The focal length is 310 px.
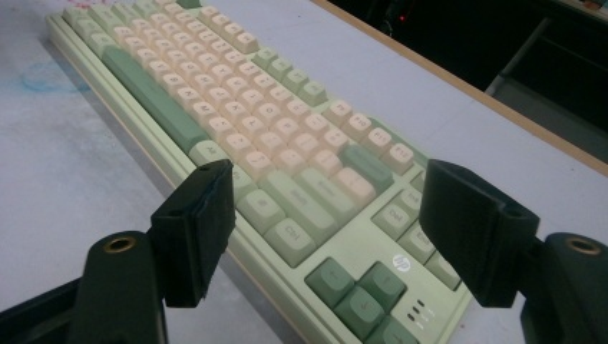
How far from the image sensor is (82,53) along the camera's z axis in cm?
23.4

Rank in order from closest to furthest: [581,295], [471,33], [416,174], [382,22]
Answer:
[581,295] → [416,174] → [471,33] → [382,22]

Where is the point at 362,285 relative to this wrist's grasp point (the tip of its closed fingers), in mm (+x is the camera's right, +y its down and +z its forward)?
(20, 49, 40)

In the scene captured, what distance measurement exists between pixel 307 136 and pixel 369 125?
48 millimetres

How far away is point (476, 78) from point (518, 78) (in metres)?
0.182

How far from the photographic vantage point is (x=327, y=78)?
1.136 feet

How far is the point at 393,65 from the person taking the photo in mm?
415

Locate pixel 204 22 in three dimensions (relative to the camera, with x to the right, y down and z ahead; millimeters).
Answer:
(-94, -143, 296)

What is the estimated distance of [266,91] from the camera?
0.238m

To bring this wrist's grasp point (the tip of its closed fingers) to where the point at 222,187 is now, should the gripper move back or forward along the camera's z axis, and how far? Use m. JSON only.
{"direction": "back", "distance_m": 0.024}

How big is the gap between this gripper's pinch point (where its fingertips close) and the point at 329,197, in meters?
0.069

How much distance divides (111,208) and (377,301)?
15.2 centimetres

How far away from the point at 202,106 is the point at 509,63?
63.12 inches

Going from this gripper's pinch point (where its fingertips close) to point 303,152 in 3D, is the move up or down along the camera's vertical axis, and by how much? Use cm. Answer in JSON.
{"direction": "up", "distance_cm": 1.9}

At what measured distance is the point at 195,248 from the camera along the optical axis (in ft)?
0.231

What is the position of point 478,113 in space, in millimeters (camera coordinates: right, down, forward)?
(213, -71, 377)

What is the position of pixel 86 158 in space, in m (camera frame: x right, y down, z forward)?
(-0.135, -0.009, 0.193)

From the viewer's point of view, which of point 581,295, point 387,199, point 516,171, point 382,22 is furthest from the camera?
point 382,22

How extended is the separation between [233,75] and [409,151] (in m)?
0.145

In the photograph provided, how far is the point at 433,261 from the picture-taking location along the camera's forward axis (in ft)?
0.557

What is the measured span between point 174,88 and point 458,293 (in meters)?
0.218

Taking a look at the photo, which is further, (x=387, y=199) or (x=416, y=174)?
(x=416, y=174)

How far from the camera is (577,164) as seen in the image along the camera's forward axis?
13.93 inches

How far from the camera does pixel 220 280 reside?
0.162 metres

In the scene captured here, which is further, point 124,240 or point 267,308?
point 267,308

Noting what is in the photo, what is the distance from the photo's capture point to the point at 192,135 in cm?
19.0

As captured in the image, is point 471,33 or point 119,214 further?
point 471,33
